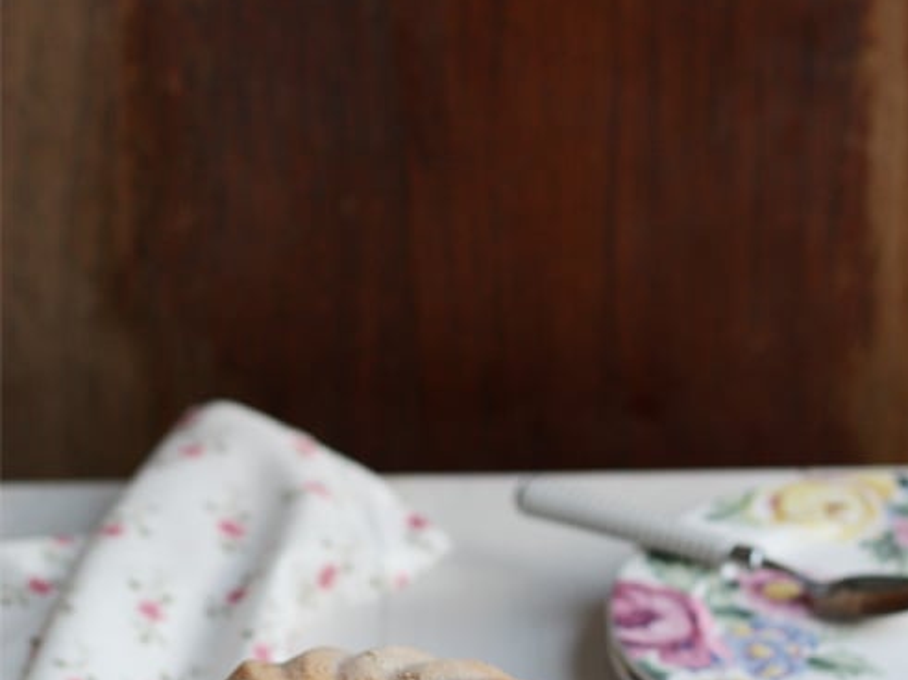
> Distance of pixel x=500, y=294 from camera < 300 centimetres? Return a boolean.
True
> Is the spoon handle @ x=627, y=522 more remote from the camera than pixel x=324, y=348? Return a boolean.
False
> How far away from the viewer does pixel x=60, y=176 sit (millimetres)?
1466 millimetres from the camera.
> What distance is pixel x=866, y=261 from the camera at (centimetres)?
I'd estimate 149.4 centimetres.
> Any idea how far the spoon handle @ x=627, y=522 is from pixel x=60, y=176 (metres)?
Roughly 0.430 metres in a straight line.
